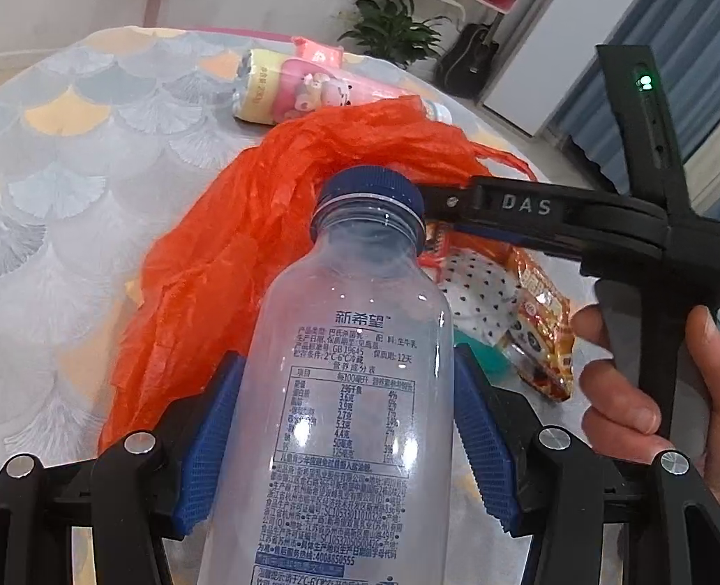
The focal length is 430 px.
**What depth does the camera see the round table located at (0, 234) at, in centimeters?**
16.0

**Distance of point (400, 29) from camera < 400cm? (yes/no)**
Yes

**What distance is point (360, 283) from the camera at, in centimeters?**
11.2

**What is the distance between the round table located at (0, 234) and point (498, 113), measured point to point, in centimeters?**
297.3

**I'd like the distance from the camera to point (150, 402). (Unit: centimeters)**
13.0

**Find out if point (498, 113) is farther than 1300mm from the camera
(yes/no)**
Yes

